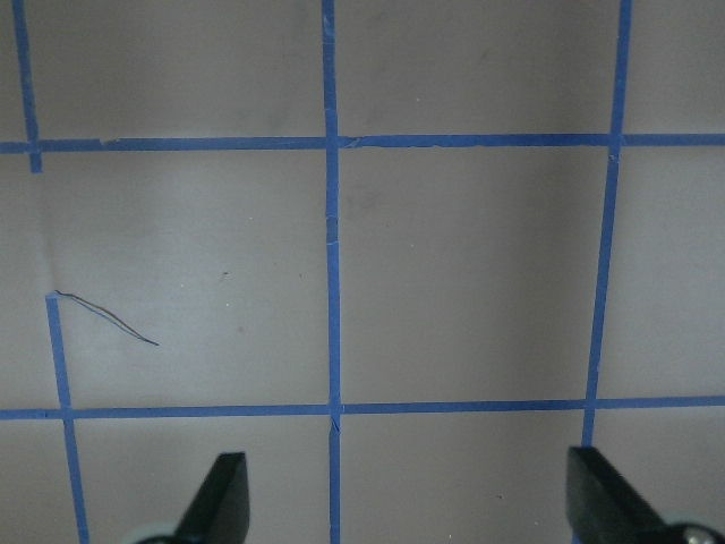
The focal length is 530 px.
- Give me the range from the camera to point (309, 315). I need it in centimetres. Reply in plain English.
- Approximately 47.2 cm.
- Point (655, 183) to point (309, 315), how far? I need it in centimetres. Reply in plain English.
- Straight line: 32.2 cm.
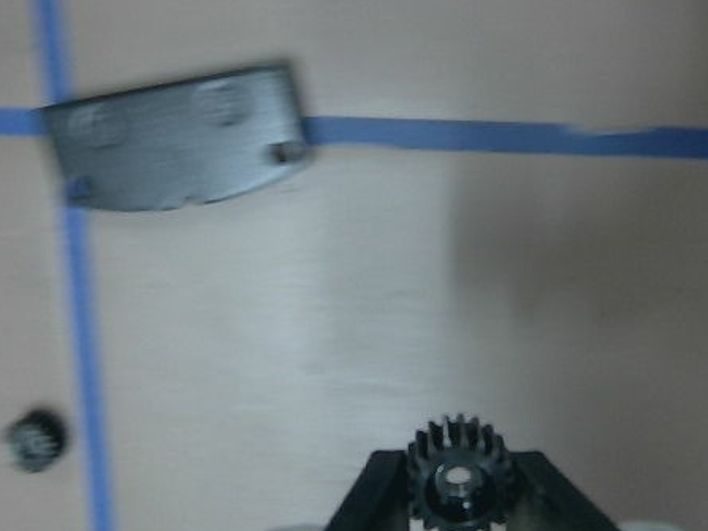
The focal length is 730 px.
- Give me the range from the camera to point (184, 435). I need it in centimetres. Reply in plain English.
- Approximately 28.9 cm.
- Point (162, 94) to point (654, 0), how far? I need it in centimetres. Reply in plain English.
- Straight line: 16.0 cm.
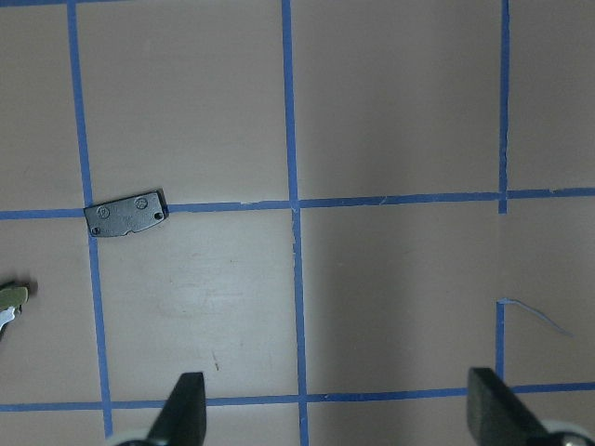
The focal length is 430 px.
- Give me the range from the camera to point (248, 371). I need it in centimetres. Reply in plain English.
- Approximately 52.9 cm.
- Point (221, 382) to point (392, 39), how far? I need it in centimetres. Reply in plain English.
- Straight line: 45.2 cm.
